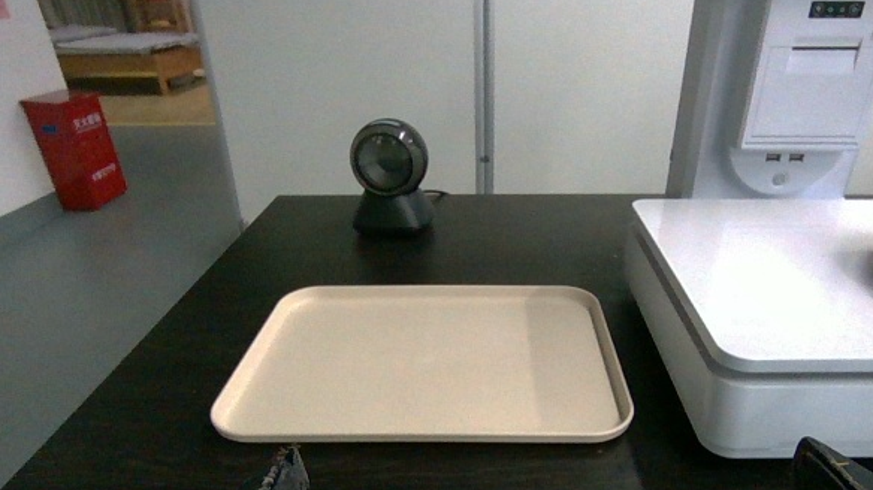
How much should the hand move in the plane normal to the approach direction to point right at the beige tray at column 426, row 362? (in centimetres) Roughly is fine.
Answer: Move 6 cm left and 21 cm down.
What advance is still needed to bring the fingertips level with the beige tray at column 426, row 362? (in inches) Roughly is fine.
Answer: 13 in more.
